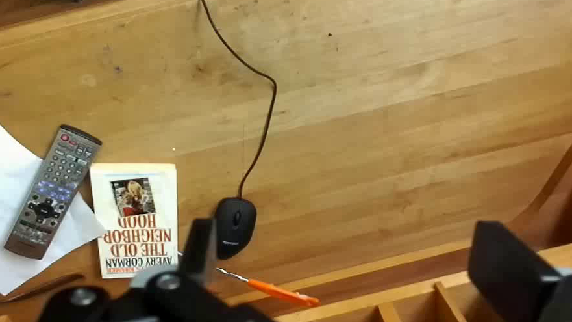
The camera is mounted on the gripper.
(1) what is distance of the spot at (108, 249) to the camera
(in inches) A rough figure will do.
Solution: about 25 inches
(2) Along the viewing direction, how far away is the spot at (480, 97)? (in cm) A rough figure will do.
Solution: about 64 centimetres
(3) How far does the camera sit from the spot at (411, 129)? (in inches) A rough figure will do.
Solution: about 25 inches
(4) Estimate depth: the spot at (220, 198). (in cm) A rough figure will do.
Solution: about 65 centimetres
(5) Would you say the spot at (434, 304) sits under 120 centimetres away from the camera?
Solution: yes
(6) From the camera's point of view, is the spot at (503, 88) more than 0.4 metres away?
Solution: yes
